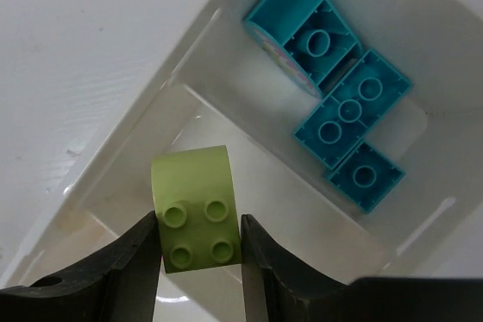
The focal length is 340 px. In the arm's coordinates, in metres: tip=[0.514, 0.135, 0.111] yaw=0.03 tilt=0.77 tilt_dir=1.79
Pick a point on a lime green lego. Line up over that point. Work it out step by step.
Lime green lego: pixel (192, 186)
Where the gripper would land: (201, 221)
Offset right in the picture: about -0.001 m
Offset up in the picture: about 0.017 m
Picture right, in the arm's axes = (cos(yaw), sin(yaw)) = (cos(0.03), sin(0.03)) = (1.000, 0.030)
Picture up, in the arm's axes = (-sin(yaw), cos(yaw)) = (-0.030, 1.000)
Move = offset right * picture right + offset up * picture up = -0.001 * (1.000, 0.030) + 0.017 * (-0.030, 1.000) = (-0.002, 0.017) m
Goal = tip + move = (0.514, 0.135) + (-0.002, 0.017) = (0.512, 0.152) m
Length of the move = sqrt((-0.002)^2 + 0.017^2) = 0.017 m
Lined up before the move (within 0.02 m)? 0.017 < 0.02, so yes
